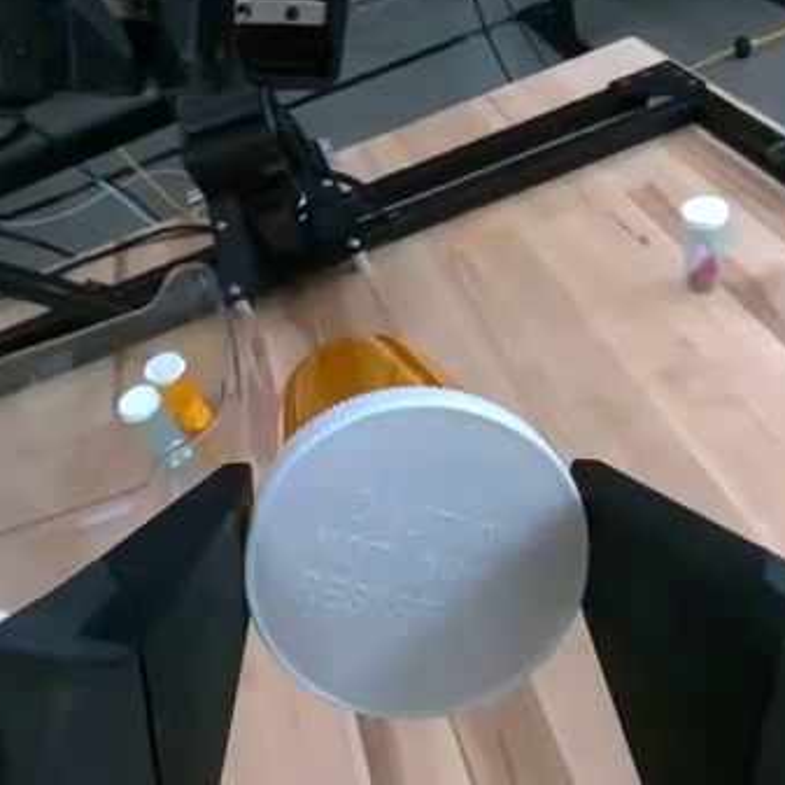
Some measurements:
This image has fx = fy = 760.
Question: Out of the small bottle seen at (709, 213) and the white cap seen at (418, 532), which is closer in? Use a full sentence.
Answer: Of the small bottle seen at (709, 213) and the white cap seen at (418, 532), the camera is closer to the white cap.

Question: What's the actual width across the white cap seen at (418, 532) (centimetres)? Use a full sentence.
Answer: Side to side, the width of the white cap seen at (418, 532) is about 4.1 cm.

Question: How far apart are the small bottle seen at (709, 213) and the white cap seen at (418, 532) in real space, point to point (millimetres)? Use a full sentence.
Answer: Between the small bottle seen at (709, 213) and the white cap seen at (418, 532), the distance is 465 mm.

